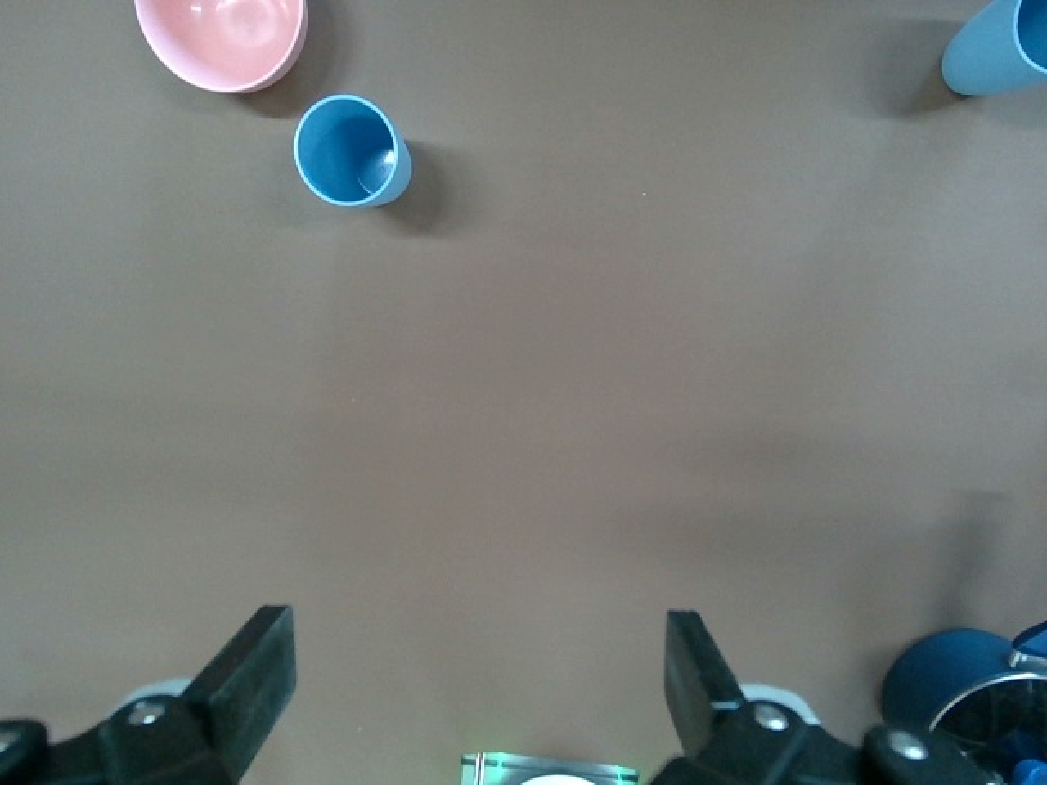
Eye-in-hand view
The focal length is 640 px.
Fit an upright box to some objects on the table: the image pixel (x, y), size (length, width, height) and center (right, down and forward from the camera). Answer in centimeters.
blue cup: [347, 151]; [8.4, 7.6, 9.9]; [-13.0, -19.5, 52.7] cm

